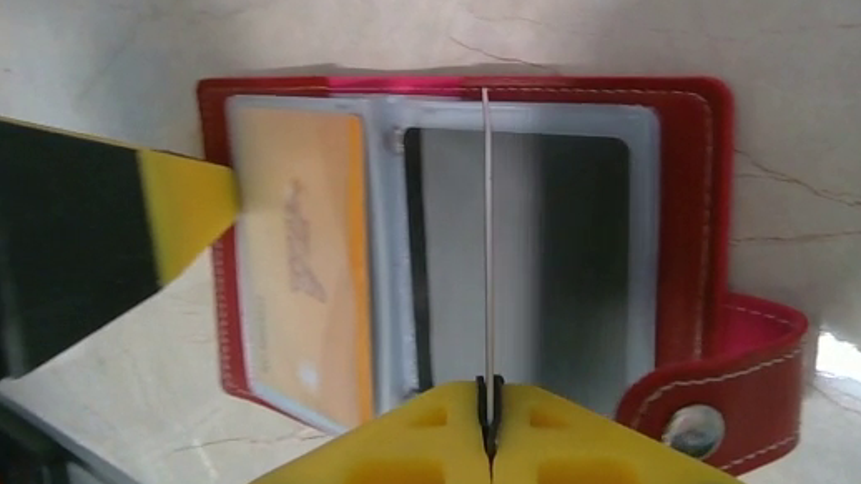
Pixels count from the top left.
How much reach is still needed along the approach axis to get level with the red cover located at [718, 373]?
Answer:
0.8 centimetres.
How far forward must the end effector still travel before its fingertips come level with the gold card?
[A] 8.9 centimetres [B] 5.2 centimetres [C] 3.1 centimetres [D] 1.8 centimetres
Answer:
A
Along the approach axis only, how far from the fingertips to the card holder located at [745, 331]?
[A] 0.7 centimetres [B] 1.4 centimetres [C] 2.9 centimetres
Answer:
C
